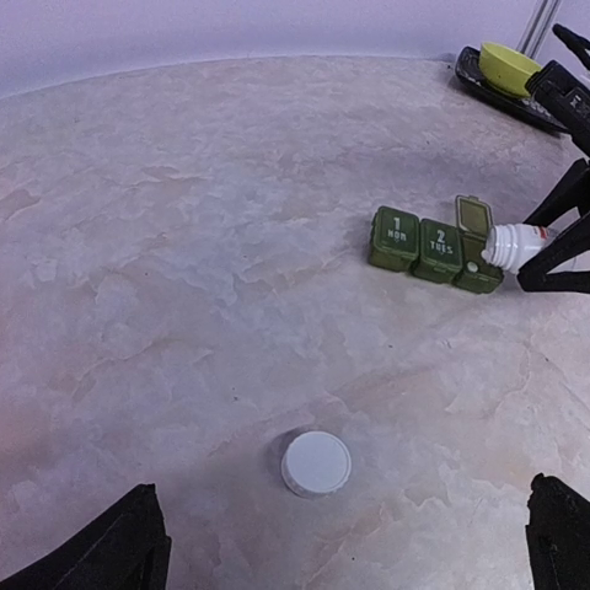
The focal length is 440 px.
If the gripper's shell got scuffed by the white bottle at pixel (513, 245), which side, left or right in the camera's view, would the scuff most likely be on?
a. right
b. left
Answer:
a.
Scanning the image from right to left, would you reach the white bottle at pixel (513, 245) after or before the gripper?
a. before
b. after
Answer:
a.
